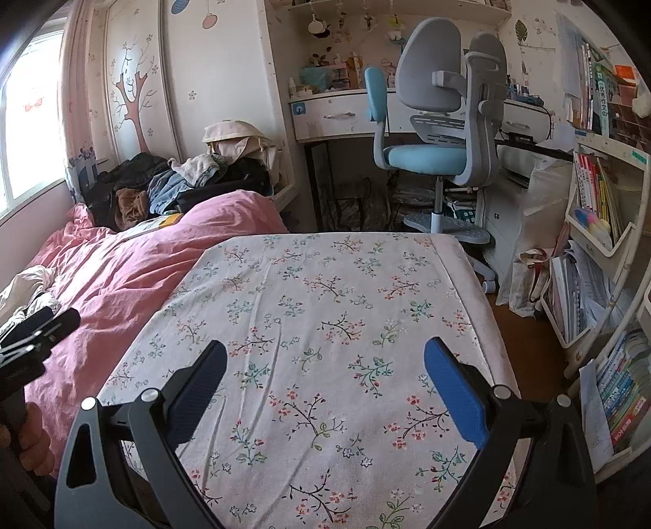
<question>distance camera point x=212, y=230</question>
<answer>579 mm or so.</answer>
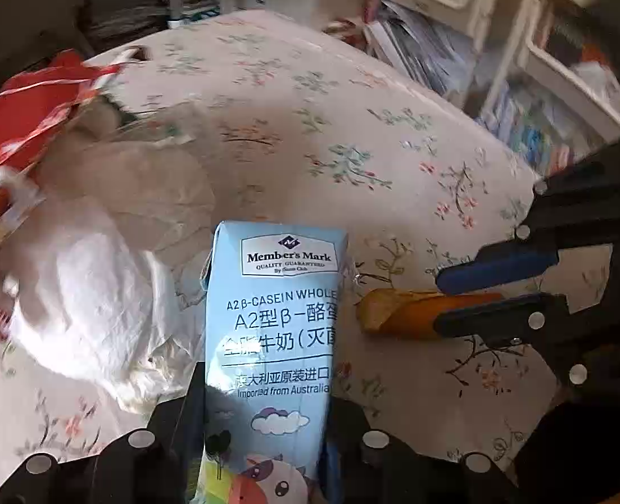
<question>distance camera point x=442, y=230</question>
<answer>205 mm or so.</answer>
